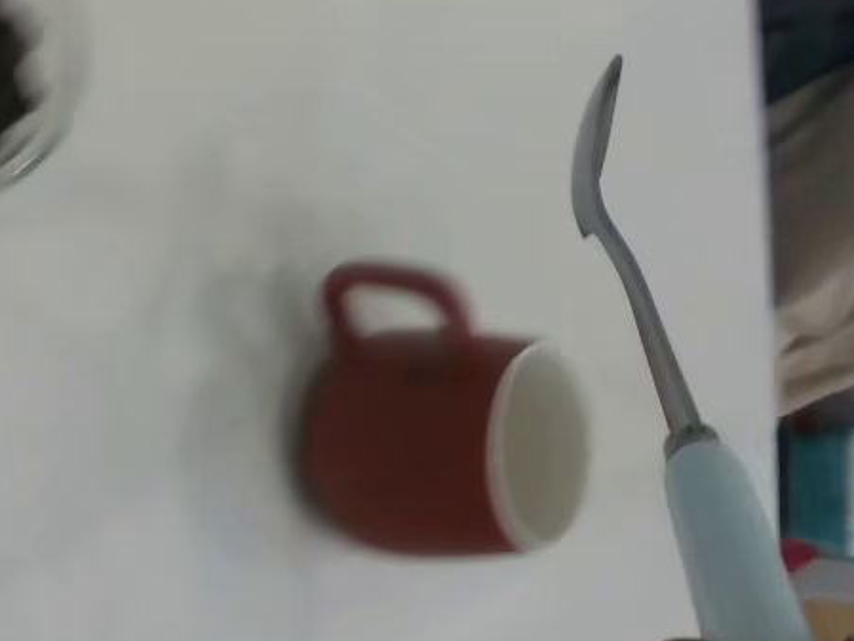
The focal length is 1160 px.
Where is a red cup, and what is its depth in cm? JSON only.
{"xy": [432, 436], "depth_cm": 41.0}
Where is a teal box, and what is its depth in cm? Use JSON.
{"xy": [837, 487], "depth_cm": 163.6}
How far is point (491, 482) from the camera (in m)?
0.40
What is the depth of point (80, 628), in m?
0.37
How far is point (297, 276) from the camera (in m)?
0.45
